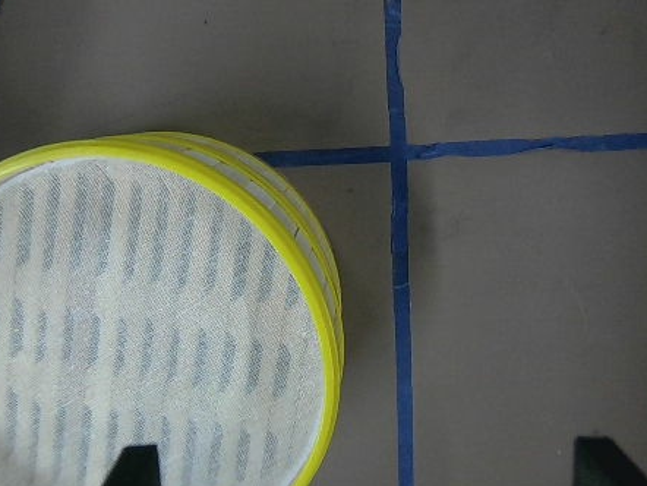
Is it the case that the point at (328, 431) lies farther from the camera than the point at (488, 169)?
No
Estimate how far from the lens the point at (638, 349) is. [cm] Reply in plain English.
Along the camera's viewing axis, the point at (638, 349) is 44.1 cm out.
Figure out whether the point at (25, 403) or the point at (255, 129) is nearer the camera. Reply in plain English.
In the comparison between the point at (255, 129) and the point at (25, 403), the closer to the camera is the point at (25, 403).
Distance, the point at (535, 248) to the point at (488, 169)? [cm] Reply in plain English.
The segment joining the point at (535, 248) and the point at (488, 169) has a length of 5.8 cm.
How far is the point at (328, 431) away from the point at (638, 349)? [cm] Reply in plain English.
Straight-line distance, the point at (328, 431) to the point at (638, 349): 23.0 cm.
please estimate depth for the point at (637, 324)
[cm] Reply in plain English.
The point at (637, 324) is at a depth of 43.8 cm.
